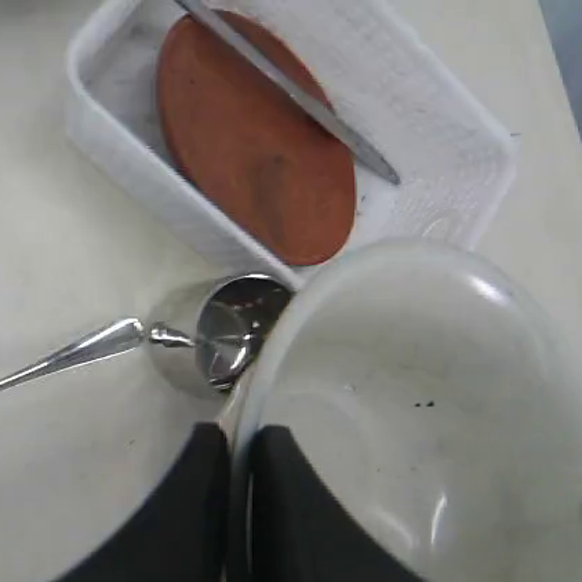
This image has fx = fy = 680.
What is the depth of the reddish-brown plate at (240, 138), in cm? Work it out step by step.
Real size ≈ 14.1 cm
Edges: (158, 69), (348, 234)
Apparent size = √((348 - 158)² + (234 - 69)²) = 252 px
Distance = focal length × real size / apparent size = 680 × 14.1 / 252 = 38.0 cm
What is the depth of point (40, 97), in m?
0.370
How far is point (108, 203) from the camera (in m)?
0.381
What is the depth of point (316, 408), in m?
0.180
